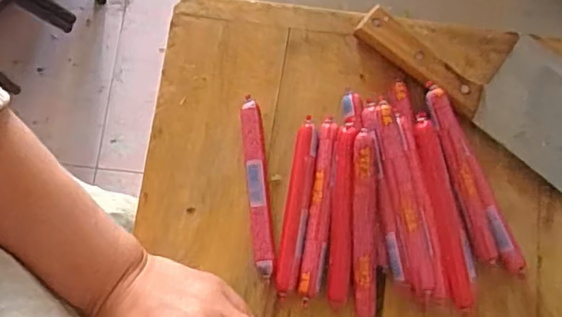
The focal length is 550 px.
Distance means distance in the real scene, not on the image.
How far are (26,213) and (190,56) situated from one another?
0.176 m

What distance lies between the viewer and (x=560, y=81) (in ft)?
1.483

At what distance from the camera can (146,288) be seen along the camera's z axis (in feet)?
1.219

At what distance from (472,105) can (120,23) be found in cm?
114.6

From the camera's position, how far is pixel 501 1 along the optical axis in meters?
0.527

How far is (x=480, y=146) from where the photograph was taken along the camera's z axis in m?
0.440

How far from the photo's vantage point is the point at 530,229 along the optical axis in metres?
0.439

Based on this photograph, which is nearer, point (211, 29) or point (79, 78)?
point (211, 29)

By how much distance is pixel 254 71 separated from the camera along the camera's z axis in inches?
17.76

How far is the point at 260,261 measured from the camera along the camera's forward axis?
413 mm

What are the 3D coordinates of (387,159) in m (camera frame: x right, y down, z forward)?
(0.078, 0.001, 0.406)

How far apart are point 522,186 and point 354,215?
145 mm

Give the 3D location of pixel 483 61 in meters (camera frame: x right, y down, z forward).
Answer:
(0.168, -0.081, 0.458)

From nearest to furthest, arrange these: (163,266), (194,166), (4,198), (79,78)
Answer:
(4,198), (163,266), (194,166), (79,78)

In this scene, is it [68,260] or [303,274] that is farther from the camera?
[303,274]

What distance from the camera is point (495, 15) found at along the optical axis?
20.65 inches

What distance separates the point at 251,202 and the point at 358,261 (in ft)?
0.296

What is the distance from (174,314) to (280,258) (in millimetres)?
96

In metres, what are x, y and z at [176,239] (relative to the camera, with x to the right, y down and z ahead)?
(-0.080, 0.062, 0.422)

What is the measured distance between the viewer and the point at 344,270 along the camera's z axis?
406mm

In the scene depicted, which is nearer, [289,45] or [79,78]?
[289,45]

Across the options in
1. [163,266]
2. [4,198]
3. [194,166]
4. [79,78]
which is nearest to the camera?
[4,198]

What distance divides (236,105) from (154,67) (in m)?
0.999
